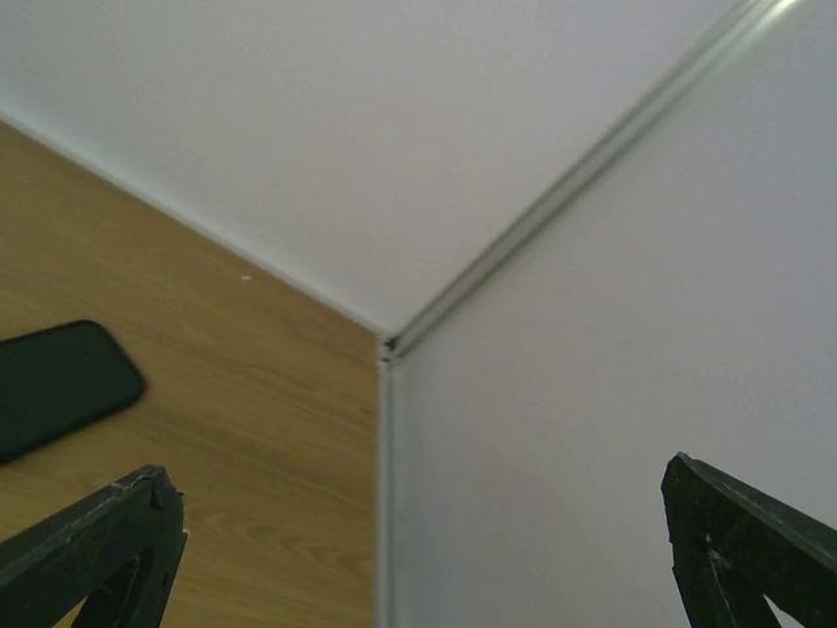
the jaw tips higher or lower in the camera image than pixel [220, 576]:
higher
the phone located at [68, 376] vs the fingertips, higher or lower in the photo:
higher
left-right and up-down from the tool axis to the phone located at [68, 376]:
left 9.4 inches; down 4.6 inches
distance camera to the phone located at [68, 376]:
13.5 inches
